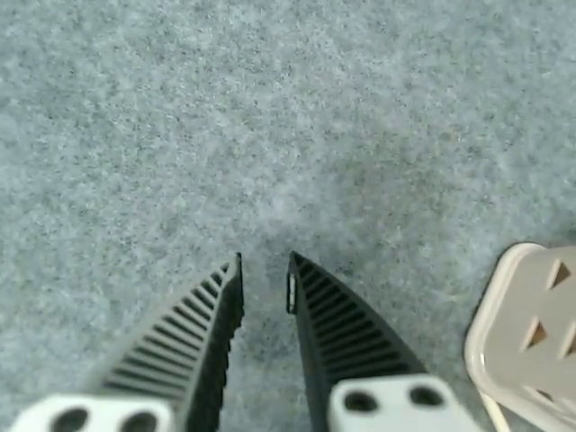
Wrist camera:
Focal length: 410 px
Euclidean distance the spot at [252, 138] to the spot at [163, 122] (millimetres)	34
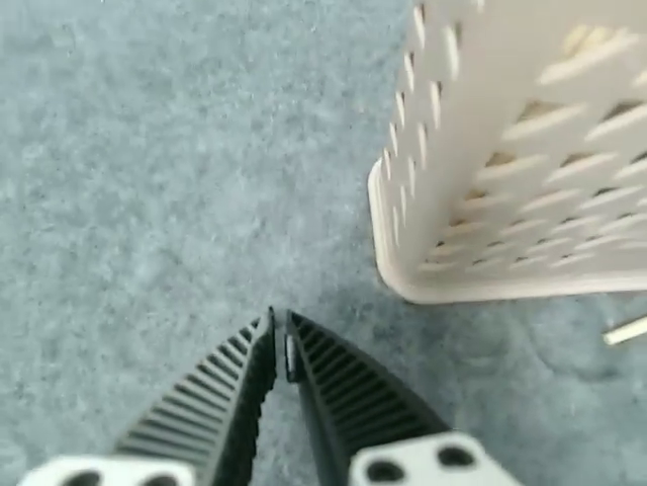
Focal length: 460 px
Euclidean distance the spot at [294, 327] to the spot at [355, 180] (millimetres)	82
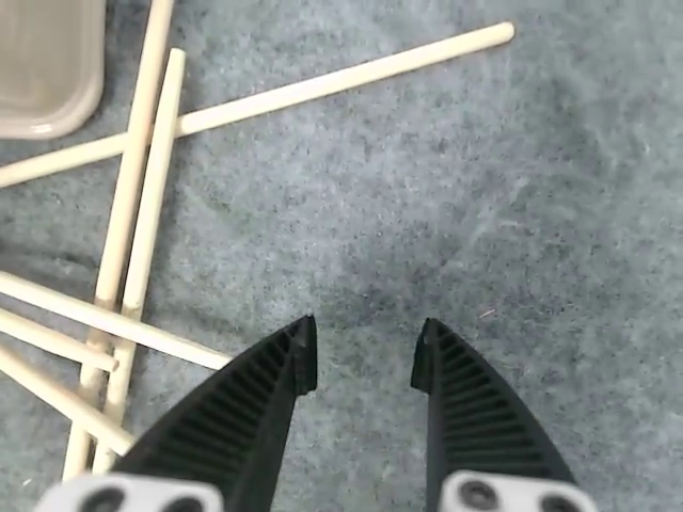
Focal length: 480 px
Euclidean distance the spot at [186, 262] to the spot at [79, 220] (millimetres)	35
